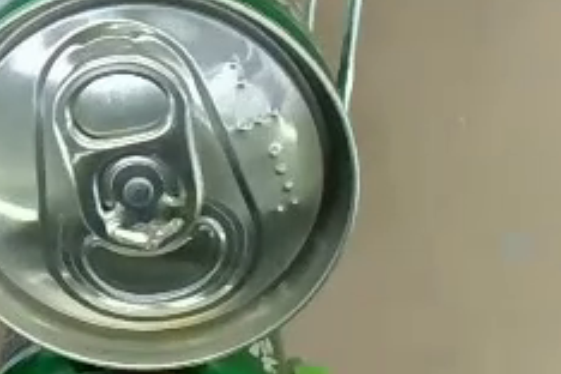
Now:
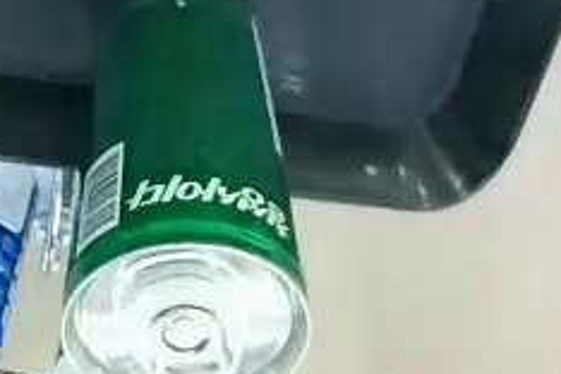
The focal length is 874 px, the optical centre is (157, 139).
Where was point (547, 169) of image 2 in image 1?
out of view
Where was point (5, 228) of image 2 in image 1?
out of view
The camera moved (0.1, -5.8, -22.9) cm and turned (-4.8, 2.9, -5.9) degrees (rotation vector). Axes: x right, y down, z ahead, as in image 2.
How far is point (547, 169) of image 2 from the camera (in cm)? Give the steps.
Match in image 1: out of view, so can't triangulate
Estimated depth ≈ 46.7 cm
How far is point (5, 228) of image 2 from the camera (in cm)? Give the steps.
Match in image 1: out of view, so can't triangulate
Estimated depth ≈ 40.1 cm
